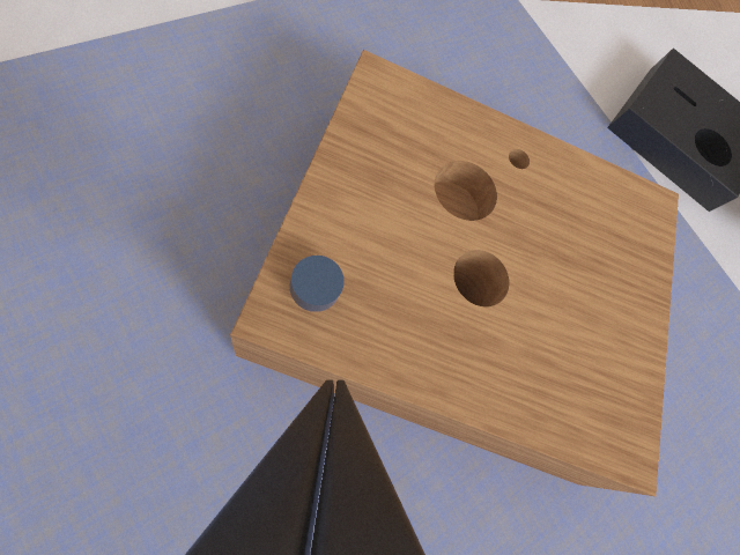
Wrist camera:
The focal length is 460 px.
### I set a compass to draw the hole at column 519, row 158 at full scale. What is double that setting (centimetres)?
1.0 cm

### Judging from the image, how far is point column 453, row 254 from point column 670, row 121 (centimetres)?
19.3 cm

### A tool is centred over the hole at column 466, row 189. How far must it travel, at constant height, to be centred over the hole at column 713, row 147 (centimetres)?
18.9 cm

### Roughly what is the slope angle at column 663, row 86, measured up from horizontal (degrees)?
0 degrees

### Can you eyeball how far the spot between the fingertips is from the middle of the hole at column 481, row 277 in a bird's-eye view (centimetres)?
7.7 cm

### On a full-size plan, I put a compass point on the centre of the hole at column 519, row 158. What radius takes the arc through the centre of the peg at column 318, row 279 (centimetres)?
11.1 cm

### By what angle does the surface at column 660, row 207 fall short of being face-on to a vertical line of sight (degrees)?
0 degrees

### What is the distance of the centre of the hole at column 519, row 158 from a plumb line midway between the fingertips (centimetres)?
13.5 cm

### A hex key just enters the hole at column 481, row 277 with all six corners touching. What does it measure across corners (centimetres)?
2.4 cm

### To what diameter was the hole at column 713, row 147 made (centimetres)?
2.6 cm

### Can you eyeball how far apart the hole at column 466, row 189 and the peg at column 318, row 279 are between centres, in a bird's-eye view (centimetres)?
7.8 cm

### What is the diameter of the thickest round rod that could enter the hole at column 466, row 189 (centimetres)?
2.8 cm

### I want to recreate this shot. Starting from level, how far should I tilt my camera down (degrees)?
67 degrees

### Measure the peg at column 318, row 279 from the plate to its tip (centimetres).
0.9 cm

